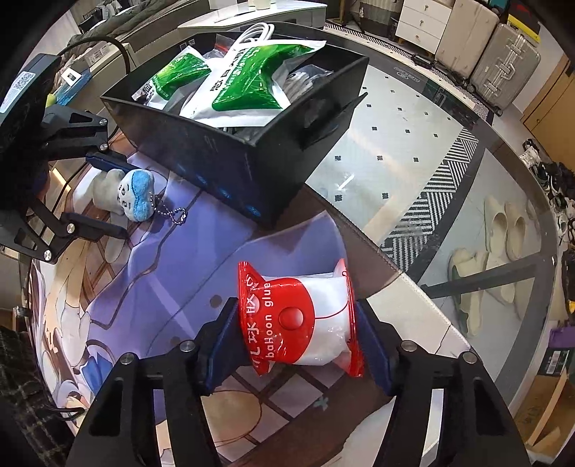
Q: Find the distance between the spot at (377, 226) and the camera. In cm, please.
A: about 61 centimeters
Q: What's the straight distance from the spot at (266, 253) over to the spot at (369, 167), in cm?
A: about 64 centimeters
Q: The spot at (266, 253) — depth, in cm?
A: about 13 centimeters
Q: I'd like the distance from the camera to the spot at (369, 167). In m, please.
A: about 0.66 meters
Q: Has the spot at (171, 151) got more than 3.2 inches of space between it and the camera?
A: yes
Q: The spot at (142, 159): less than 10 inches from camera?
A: yes
